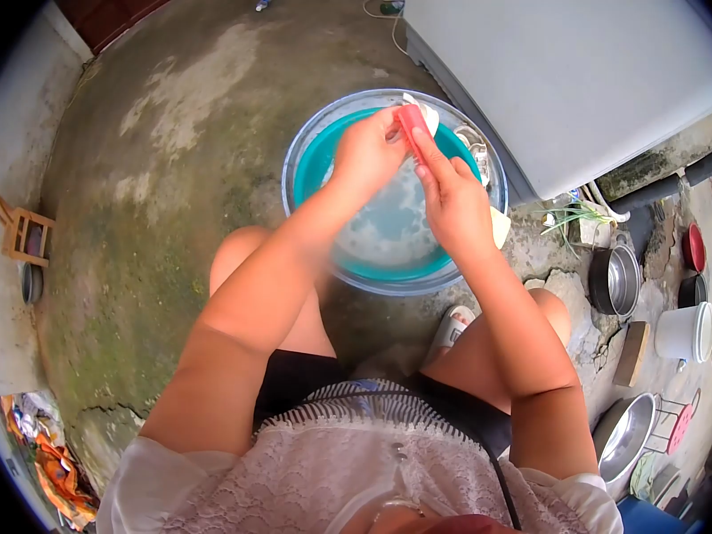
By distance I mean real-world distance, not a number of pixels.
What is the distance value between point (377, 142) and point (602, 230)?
109.0 cm

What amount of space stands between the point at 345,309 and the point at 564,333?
1.887 ft

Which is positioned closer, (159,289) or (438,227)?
(438,227)

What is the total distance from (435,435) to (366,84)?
1113 millimetres

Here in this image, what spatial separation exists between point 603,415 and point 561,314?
1169 millimetres

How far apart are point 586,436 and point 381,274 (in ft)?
1.514

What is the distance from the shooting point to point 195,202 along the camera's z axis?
2.758 feet

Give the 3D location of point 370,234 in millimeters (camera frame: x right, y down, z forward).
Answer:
(28, -65, 539)

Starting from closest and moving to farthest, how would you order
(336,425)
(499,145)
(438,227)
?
(336,425) < (438,227) < (499,145)

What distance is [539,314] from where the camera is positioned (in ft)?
0.913

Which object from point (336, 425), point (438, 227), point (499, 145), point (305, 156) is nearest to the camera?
point (336, 425)

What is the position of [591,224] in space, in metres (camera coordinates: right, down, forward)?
(0.925, -0.169, 0.772)

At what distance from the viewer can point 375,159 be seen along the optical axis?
0.920 feet

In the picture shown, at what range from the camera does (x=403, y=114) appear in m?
0.283

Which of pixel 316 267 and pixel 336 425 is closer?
pixel 336 425

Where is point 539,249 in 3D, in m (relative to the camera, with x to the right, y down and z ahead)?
(0.661, -0.062, 0.827)

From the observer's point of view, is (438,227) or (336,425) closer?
(336,425)

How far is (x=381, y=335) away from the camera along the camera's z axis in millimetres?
769

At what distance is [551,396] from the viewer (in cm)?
25.0

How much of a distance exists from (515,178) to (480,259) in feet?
2.207

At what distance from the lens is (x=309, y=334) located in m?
0.393

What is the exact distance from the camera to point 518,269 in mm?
816

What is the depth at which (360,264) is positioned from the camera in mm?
545
